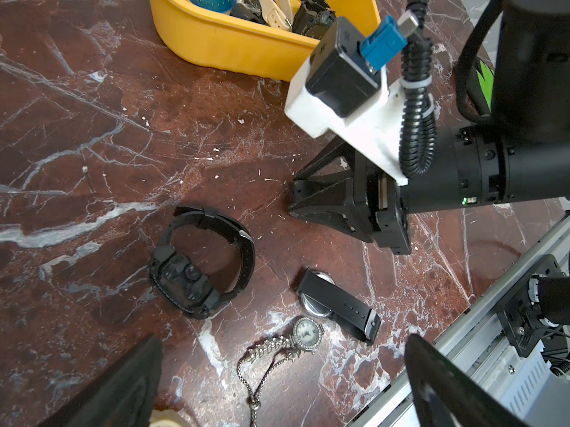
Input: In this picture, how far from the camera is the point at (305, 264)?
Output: 239 millimeters
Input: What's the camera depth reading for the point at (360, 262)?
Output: 265 millimeters
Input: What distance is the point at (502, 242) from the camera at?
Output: 382 millimeters
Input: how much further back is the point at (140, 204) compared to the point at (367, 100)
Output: 69 millimeters
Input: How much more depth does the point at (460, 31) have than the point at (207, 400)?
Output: 327 millimeters
